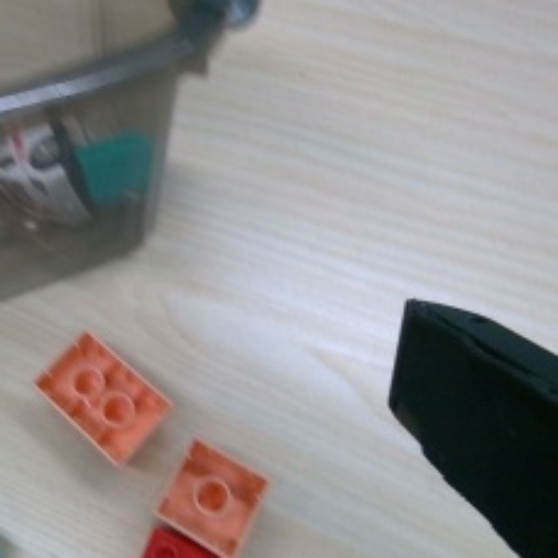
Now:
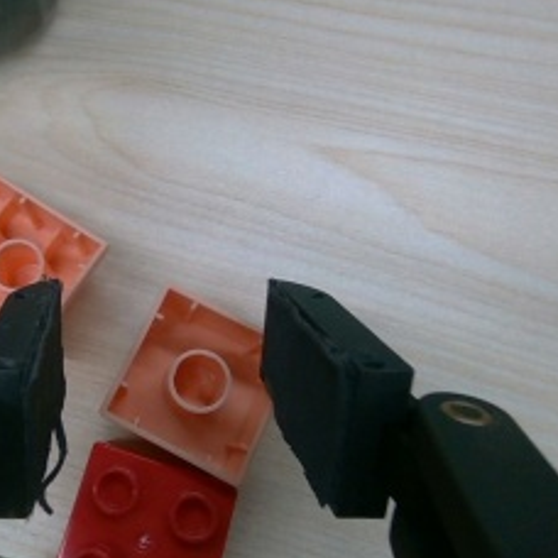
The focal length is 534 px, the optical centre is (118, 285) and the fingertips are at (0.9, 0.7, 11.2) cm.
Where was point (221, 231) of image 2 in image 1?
[243, 398]
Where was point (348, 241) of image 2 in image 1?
[323, 415]
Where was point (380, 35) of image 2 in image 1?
[361, 277]
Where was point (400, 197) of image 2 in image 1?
[360, 390]
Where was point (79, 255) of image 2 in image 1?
[155, 406]
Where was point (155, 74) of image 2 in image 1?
[210, 284]
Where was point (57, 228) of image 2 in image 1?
[144, 390]
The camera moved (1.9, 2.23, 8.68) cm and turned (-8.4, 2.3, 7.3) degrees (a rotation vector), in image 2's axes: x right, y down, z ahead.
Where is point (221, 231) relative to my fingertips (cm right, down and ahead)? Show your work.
In image 1: (243, 398)
Lens distortion: small
Without the rotation = (243, 398) rotated by (8.4, -2.3, -7.3) degrees = (227, 303)
Disparity in y = 303 - 231 = 72 px
Pixels from centre = 303 - 285 = 18 px
Depth = (focal length × move down - pixels from centre × move ahead) / disparity = (534 × 2.23 - 18 × 8.68) / 72 = (1190.82 - 156.24) / 72 = 1034.58 / 72 = 14.4 cm
Right of the camera = (x - centre x) × depth / focal length = (221 - 118) × 14.4 / 534 = 2.8 cm
Down from the camera = (y - centre y) × depth / focal length = (231 - 285) × 14.4 / 534 = -1.5 cm
Offset = (right, down, depth) - fingertips = (2.8, -1.5, 14.4) - (0.9, 0.7, 11.2) = (1.9, -2.2, 3.2) cm
Would closing now pinch that exact spot? no
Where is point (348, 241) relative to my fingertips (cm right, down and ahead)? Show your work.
In image 1: (323, 415)
Lens distortion: small
Without the rotation = (323, 415) rotated by (8.4, -2.3, -7.3) degrees = (304, 309)
Disparity in y = 309 - 241 = 68 px
Pixels from centre = 309 - 285 = 24 px
Depth = (focal length × move down - pixels from centre × move ahead) / disparity = (534 × 2.23 - 24 × 8.68) / 68 = (1190.82 - 208.32) / 68 = 982.5 / 68 = 14.4 cm
Right of the camera = (x - centre x) × depth / focal length = (348 - 118) × 14.4 / 534 = 6.2 cm
Down from the camera = (y - centre y) × depth / focal length = (241 - 285) × 14.4 / 534 = -1.2 cm
Offset = (right, down, depth) - fingertips = (6.2, -1.2, 14.4) - (0.9, 0.7, 11.2) = (5.3, -1.9, 3.2) cm
Would closing now pinch that exact spot? no
